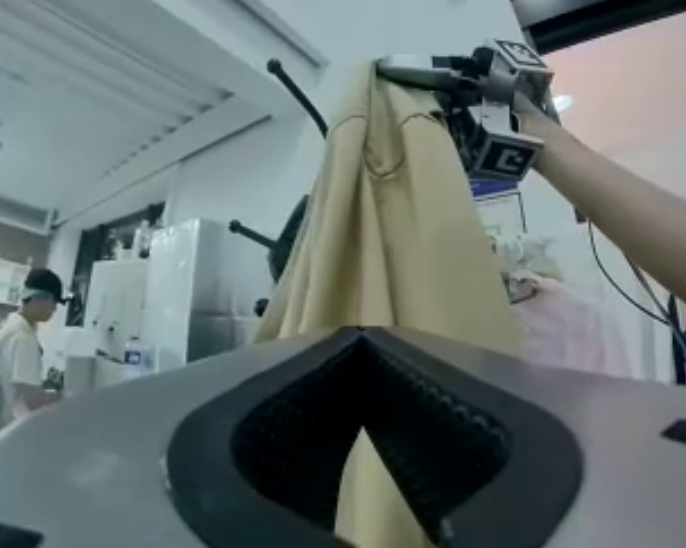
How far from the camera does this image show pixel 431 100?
29.6 cm

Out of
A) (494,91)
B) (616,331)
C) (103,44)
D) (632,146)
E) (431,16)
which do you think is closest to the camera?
(494,91)

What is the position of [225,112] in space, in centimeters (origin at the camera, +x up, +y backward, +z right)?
(97.8, -191.0, -75.8)

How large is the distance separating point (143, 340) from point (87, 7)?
4.277ft

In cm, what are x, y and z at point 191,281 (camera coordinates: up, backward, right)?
(-4.4, -114.6, -51.3)

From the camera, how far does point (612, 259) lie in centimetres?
67.6

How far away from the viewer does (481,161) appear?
0.299 m

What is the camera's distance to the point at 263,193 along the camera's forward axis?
1682 mm

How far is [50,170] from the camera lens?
9.765 ft

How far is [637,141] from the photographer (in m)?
0.997

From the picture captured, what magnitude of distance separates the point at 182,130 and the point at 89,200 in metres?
2.240

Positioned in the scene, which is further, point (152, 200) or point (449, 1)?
point (152, 200)

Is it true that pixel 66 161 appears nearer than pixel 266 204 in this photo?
No

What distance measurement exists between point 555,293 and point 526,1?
139.5 centimetres

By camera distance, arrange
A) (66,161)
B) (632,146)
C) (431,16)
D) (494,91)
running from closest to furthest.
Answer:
1. (494,91)
2. (632,146)
3. (431,16)
4. (66,161)

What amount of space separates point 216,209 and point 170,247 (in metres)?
0.725

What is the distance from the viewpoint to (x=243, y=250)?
1.324 m

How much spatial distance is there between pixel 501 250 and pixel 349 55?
1233 millimetres

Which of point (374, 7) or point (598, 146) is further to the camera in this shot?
point (374, 7)

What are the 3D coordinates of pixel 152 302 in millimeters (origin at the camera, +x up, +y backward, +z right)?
(-142, -1297, -740)

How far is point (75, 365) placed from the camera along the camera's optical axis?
4.467 feet

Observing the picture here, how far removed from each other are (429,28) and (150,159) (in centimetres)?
241.1

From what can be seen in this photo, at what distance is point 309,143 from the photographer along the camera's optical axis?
1532mm
